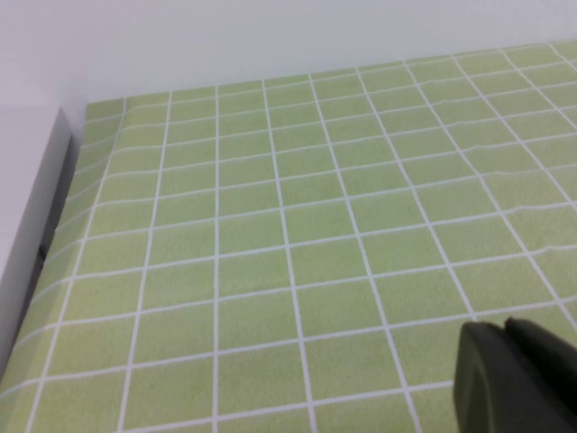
Which sits closer to the camera, point [355, 101] or point [424, 350], in this frame?
point [424, 350]
Is the separation between point [281, 405] and the camera under 160 mm?
no
Need depth of point [503, 21] from the camera.
575 mm
Could you check if point [569, 42] is closer to the camera than 870 mm?
yes
Find the distance between point [424, 350] and point [281, 405].
87 mm
Depth check: which is nearer the camera, point [335, 136] or point [399, 215]?
point [399, 215]
